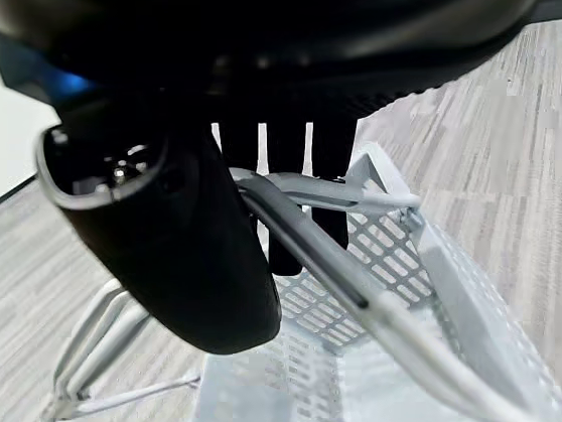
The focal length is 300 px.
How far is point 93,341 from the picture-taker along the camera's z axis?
0.468 ft

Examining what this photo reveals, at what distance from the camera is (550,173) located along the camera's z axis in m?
0.90

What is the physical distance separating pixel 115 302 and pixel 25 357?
1.21 m

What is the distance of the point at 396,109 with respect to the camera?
4.745 feet

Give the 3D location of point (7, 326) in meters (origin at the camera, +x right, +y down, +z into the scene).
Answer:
(-1.038, 0.440, 1.090)

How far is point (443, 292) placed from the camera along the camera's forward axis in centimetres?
16.6

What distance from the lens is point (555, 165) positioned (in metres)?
0.92

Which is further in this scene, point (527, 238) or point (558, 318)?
point (527, 238)

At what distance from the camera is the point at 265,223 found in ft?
0.30

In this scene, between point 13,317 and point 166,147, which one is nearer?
point 166,147

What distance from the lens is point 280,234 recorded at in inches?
3.57

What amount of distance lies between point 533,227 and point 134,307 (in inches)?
37.29

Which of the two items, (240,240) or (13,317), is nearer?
(240,240)

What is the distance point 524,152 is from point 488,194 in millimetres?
231

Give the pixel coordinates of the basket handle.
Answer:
(346,259)

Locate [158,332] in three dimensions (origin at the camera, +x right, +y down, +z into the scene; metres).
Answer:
(-0.363, 0.361, 0.878)

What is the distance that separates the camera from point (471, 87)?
1.40 m

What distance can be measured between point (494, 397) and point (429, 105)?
150.5 cm
